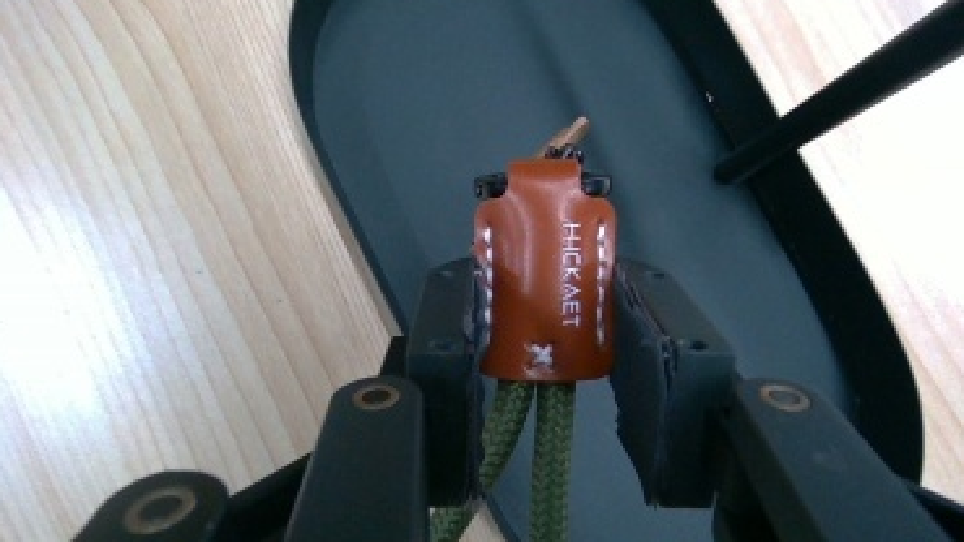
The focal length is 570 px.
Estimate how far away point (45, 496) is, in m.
0.196
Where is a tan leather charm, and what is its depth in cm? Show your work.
Position in the image: (545, 228)
Edge pixels: (483, 271), (610, 271)
Apparent size = 610 - 483 = 127 px
Actual size ≈ 2.1 cm
Depth = focal length * actual size / apparent size = 570 * 2.1 / 127 = 9.4 cm
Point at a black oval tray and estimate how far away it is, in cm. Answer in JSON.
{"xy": [457, 56], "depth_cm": 22.8}
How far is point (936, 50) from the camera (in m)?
0.123
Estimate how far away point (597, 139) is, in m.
0.227
